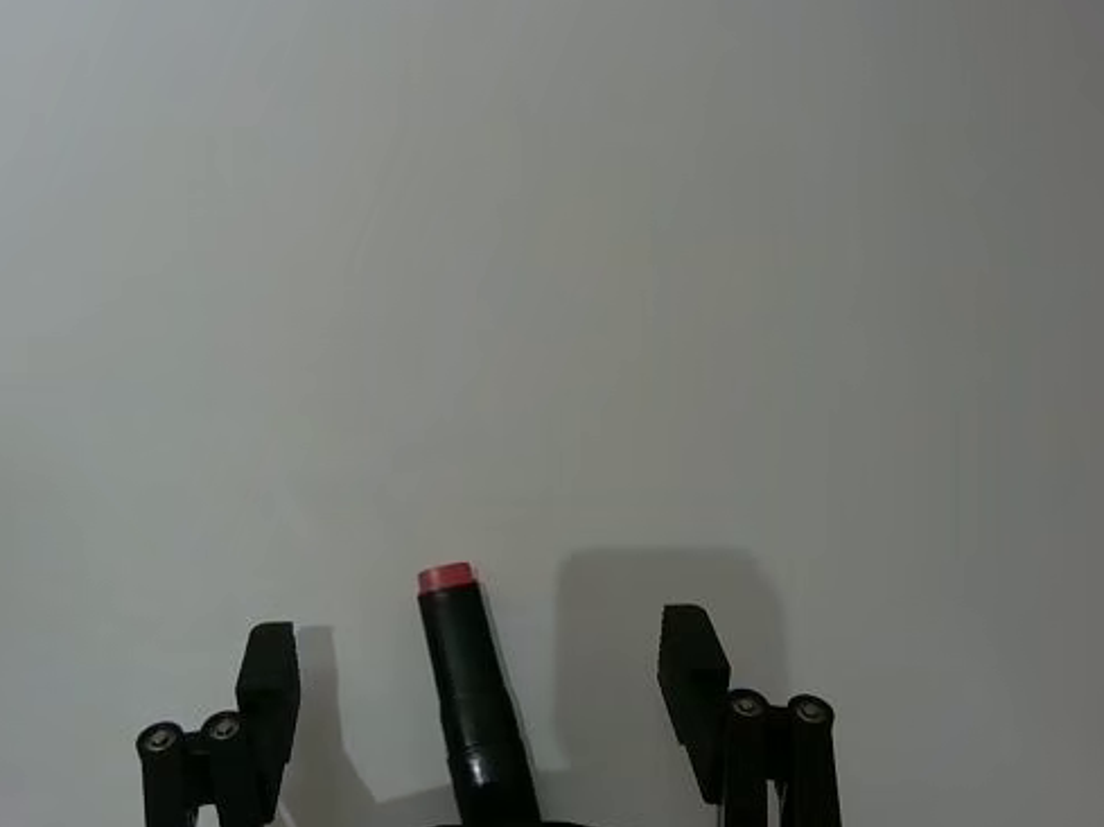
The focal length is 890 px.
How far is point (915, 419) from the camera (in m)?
0.243
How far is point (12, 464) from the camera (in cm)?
21.2
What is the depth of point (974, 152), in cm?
27.2
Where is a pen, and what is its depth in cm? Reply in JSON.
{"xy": [468, 685], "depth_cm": 18.4}
